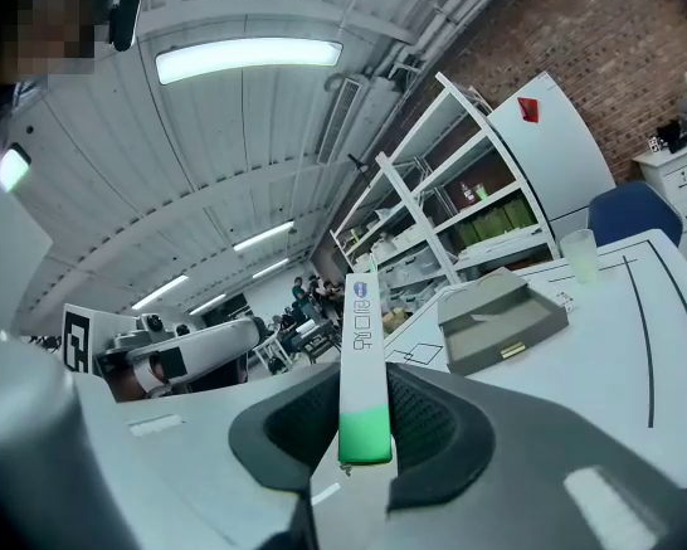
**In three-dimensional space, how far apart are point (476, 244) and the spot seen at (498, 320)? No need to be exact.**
1.5 m.

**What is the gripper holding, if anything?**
A narrow white and green box

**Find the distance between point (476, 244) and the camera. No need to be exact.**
1.5 m.

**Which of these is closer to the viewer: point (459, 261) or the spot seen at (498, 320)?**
The spot seen at (498, 320).

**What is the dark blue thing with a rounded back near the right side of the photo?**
A chair

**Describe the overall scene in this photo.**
This is a tilted, wide-angle view of a large indoor workspace with a ribbed white ceiling, long bright lights and a brick wall. A white table stands in front of tall white shelves filled with containers and other items. A robot arm is visible on the left, and people and equipment can be seen in the background.

